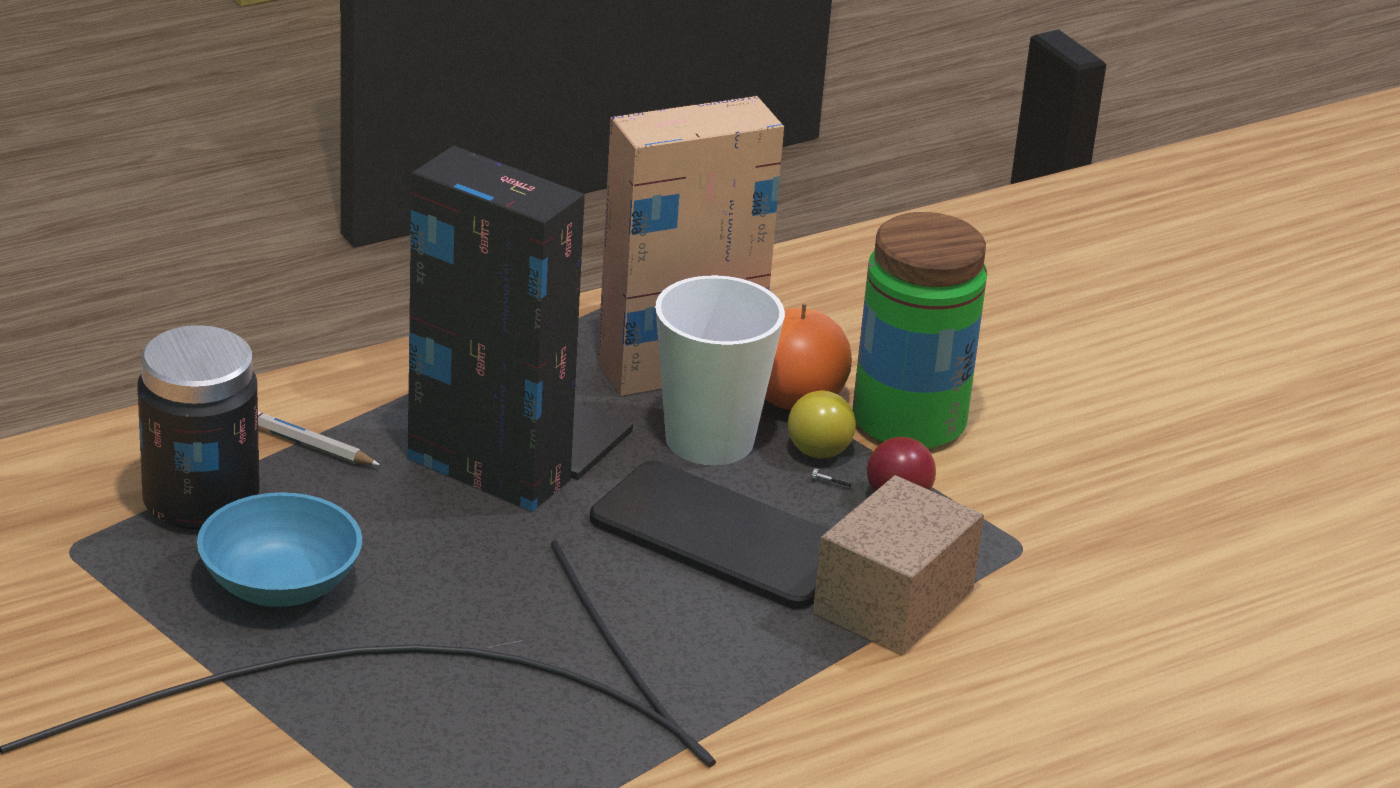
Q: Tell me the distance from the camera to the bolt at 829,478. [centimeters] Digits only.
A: 179
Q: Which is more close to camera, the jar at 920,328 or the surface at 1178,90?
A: jar at 920,328
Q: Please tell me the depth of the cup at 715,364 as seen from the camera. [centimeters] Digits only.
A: 175
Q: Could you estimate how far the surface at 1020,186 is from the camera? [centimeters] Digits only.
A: 210
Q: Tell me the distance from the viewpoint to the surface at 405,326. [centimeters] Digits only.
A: 307
